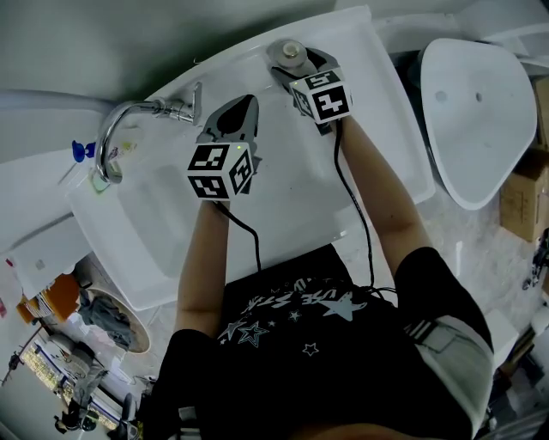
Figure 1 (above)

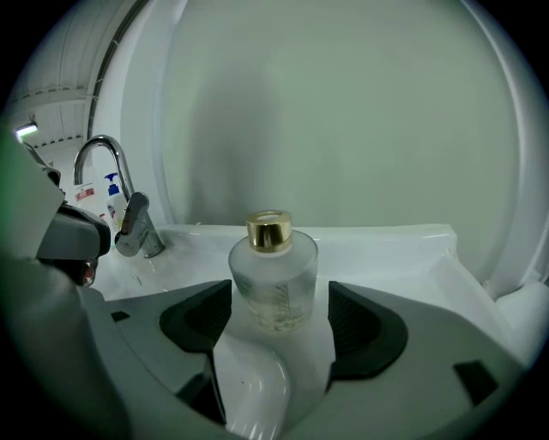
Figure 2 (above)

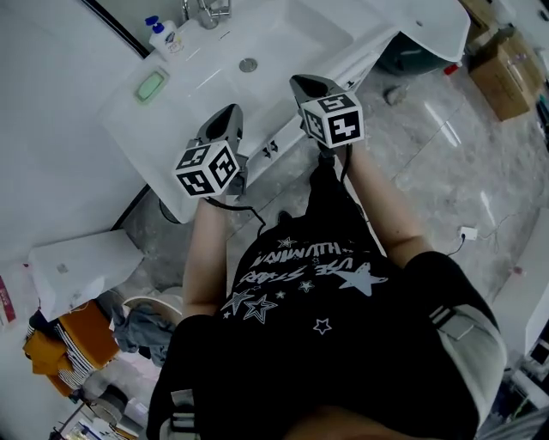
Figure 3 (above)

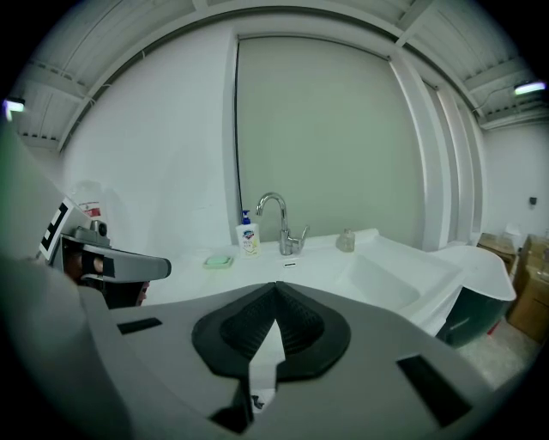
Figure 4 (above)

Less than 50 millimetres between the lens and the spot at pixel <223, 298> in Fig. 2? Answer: No
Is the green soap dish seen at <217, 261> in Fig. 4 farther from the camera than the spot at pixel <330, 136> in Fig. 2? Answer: Yes
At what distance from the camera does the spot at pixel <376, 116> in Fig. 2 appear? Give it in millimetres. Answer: 178 millimetres
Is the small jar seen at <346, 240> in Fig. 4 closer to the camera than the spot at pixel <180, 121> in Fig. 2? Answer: No
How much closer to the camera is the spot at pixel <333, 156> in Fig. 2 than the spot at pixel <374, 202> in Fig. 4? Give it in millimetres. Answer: 503 millimetres
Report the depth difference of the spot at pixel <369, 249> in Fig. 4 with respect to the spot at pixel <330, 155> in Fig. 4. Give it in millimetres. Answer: -177 millimetres
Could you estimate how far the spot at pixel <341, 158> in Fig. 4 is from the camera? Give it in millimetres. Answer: 699 millimetres
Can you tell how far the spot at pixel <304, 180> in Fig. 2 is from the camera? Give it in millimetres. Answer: 268 millimetres
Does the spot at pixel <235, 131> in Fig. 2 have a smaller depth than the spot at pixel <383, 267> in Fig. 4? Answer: Yes
